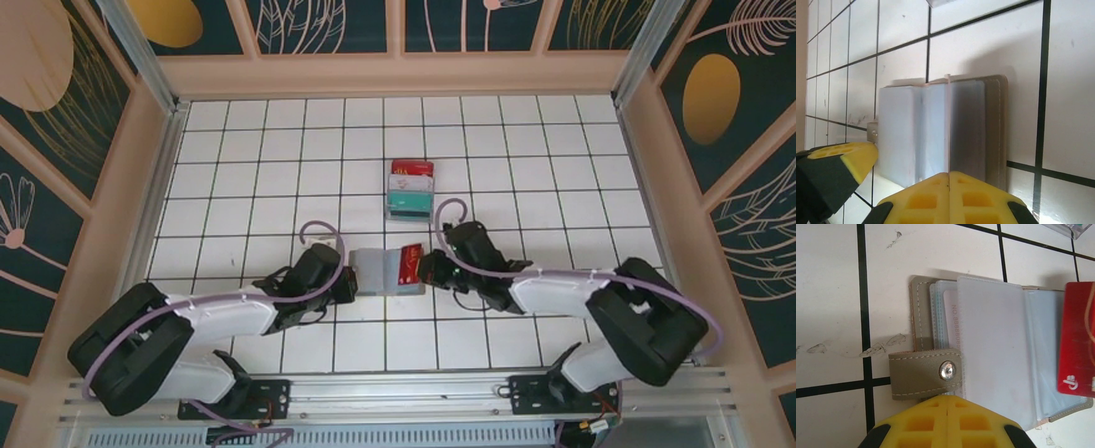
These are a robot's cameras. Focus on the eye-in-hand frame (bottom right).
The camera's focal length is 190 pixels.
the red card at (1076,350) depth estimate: 5.3 inches
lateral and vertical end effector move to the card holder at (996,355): Right: 1.2 inches, up: 0.5 inches
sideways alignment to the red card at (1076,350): Right: 3.7 inches
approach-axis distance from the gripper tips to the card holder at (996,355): 1.1 inches
